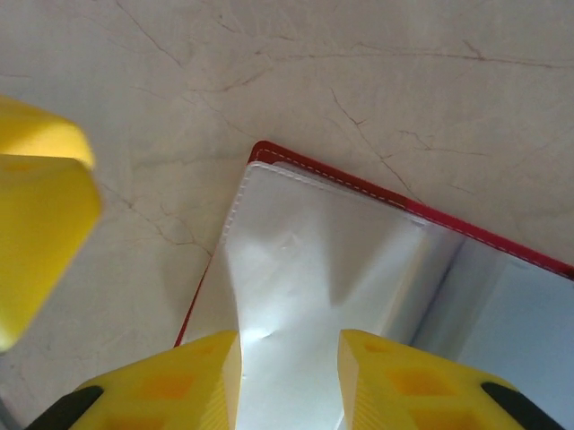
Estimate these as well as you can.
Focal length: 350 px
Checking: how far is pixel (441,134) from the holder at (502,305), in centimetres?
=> Taking depth into account, pixel (441,134) and the holder at (502,305) are 5.3 cm apart.
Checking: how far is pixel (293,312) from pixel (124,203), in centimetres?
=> Taking depth into account, pixel (293,312) and pixel (124,203) are 9.8 cm apart.
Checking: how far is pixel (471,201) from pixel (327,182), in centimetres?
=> Taking depth into account, pixel (471,201) and pixel (327,182) are 4.4 cm apart.
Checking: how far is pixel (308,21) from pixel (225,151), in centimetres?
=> Taking depth into account, pixel (308,21) and pixel (225,151) are 5.7 cm apart.
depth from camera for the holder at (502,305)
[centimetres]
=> In camera coordinates, the holder at (502,305) has a depth of 10.1 cm.
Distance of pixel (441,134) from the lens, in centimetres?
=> Pixel (441,134) appears at a camera distance of 10.8 cm.
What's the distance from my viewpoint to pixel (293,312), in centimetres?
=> The z-distance from the camera to pixel (293,312) is 12.3 cm.
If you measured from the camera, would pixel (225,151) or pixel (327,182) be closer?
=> The nearer to the camera, of pixel (225,151) and pixel (327,182), is pixel (327,182).
